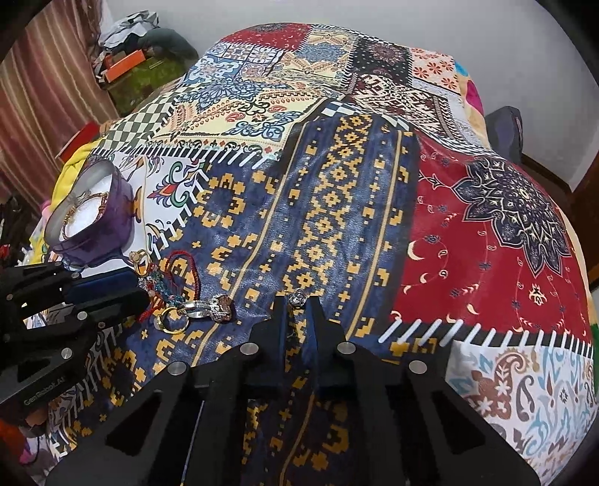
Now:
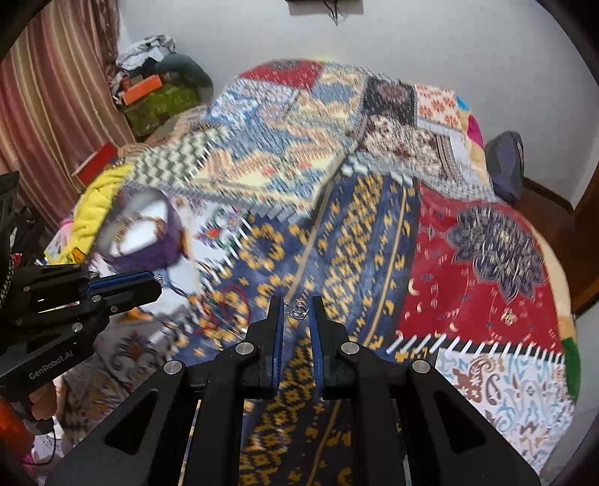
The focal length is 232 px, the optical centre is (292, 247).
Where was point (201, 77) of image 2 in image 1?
[187, 50]
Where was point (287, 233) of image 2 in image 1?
[250, 180]
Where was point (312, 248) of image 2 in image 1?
[280, 198]
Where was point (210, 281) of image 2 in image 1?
[158, 246]
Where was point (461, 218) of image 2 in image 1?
[470, 169]
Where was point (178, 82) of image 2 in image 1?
[162, 55]
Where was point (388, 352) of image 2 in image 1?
[380, 342]
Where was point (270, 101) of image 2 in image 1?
[252, 62]
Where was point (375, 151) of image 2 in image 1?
[365, 106]
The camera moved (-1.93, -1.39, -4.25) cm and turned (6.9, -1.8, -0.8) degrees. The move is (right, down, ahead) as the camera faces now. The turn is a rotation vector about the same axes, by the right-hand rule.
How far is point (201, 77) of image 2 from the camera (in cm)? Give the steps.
Match in image 1: (187, 50)
Lens distortion: too large to triangulate
Depth: about 122.2 cm
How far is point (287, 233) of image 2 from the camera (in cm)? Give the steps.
Match in image 1: (250, 180)
Lens distortion: small
Without the rotation = (250, 180) rotated by (-6.9, 1.8, 0.8) degrees = (259, 209)
Disparity in x = 259 - 287 = -28 px
Pixels from centre = 259 - 292 = -33 px
Depth = (focal length * move right - pixels from centre * move ahead) / disparity = (232 * (-1.93) - (-33) * (-4.25)) / (-28) = (-447.76 - 140.25) / (-28) = -588.01 / (-28) = 21.0 cm
